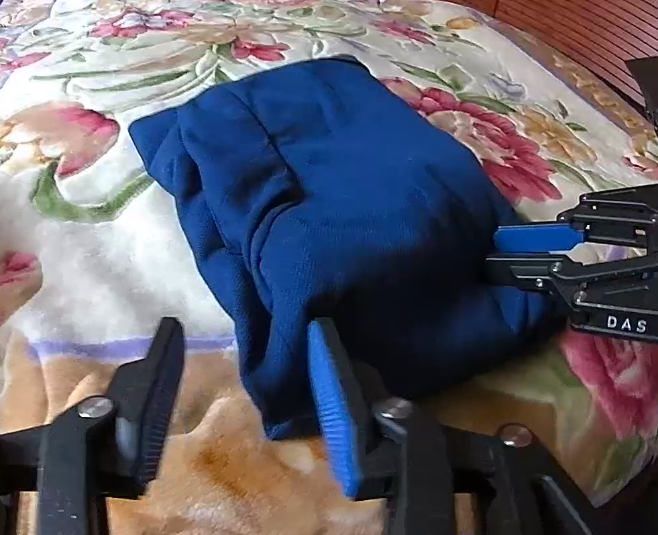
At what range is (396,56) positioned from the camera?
2.071 ft

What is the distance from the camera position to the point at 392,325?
0.607 ft

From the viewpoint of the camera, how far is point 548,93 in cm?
65.6

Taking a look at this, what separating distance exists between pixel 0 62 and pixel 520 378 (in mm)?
745

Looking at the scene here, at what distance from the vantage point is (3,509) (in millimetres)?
50

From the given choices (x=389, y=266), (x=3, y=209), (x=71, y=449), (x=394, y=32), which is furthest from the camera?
(x=394, y=32)

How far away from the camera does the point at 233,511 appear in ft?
0.442

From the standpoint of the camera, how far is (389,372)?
184 mm

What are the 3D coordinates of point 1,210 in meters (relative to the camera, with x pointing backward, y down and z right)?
(-0.240, -0.039, -0.245)

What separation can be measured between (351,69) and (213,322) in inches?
11.88

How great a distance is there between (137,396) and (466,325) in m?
0.168

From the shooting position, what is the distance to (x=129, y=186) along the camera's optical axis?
0.933 feet

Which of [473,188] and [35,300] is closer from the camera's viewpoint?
[35,300]

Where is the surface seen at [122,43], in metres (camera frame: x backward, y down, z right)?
(-0.503, -0.339, -0.301)

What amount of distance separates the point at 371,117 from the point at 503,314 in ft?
0.618

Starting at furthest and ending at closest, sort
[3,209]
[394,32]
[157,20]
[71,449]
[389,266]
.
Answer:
[394,32] > [157,20] > [3,209] > [389,266] > [71,449]

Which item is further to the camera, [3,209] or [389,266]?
[3,209]

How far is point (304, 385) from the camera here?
0.532 ft

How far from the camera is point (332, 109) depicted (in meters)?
0.315

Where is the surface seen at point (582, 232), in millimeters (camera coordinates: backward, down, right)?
(-216, -17, 155)

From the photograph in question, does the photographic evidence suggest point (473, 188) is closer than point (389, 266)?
No

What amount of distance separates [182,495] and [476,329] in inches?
6.15

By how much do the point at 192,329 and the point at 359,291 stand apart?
0.095 m
